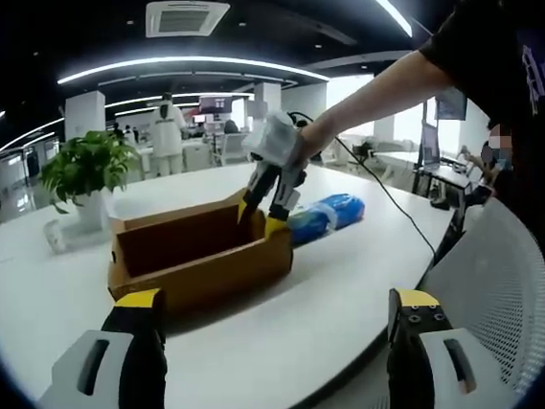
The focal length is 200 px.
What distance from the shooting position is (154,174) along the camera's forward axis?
2.87 m

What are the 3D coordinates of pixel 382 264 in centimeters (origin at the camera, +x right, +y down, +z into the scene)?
(22.4, 12.3, 35.7)

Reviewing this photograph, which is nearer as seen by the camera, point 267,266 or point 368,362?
point 368,362

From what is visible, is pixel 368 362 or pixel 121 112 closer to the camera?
pixel 368 362

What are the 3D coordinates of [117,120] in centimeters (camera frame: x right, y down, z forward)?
(-504.1, -272.8, 470.7)

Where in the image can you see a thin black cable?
(406, 219)

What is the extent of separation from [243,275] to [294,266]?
0.12 m

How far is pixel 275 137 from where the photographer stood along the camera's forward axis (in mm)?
267

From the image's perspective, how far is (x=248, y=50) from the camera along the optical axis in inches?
144.98

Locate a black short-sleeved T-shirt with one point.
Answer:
(510,50)

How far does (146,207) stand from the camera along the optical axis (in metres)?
0.63

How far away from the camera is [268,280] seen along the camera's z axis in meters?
0.33

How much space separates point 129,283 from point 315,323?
25.4 cm

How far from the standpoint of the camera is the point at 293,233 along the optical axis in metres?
0.43

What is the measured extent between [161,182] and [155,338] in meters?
1.04

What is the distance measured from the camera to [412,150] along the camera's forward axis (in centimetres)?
354.5

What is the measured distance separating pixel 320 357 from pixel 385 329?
4.27 inches

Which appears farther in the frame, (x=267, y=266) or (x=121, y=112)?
(x=121, y=112)

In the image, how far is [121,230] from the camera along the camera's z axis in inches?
13.82
